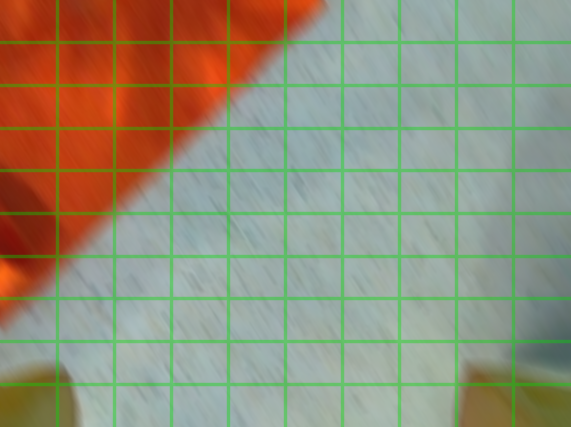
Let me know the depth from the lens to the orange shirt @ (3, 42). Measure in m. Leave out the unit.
0.214
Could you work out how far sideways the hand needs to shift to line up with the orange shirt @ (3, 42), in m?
left 0.096
